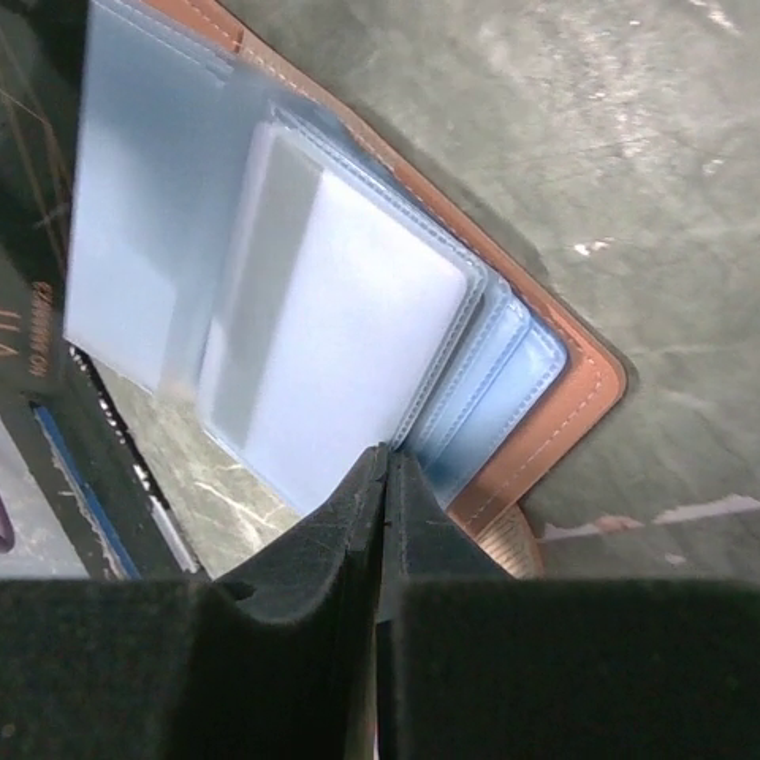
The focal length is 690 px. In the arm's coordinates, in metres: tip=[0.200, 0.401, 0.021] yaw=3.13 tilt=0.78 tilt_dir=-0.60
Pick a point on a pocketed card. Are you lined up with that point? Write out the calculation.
Pocketed card: at (357, 284)
Going straight down, the gripper lands at: (421, 443)
Error right in the image ≈ -0.007 m
Error up in the image ≈ 0.039 m
Image right, in the arm's axes = (cos(yaw), sin(yaw)) = (cos(3.13), sin(3.13)) = (-1.000, 0.012)
Image up, in the arm's axes = (-sin(yaw), cos(yaw)) = (-0.012, -1.000)
Move = error right × image right + error up × image up = -0.007 × (-1.000, 0.012) + 0.039 × (-0.012, -1.000) = (0.007, -0.039) m
Target = tip + move = (0.200, 0.401) + (0.007, -0.039) = (0.207, 0.362) m
Distance to move = √(0.007² + (-0.039)²) = 0.040 m
Lined up (within 0.02 m)? 0.040 ≥ 0.02, so no
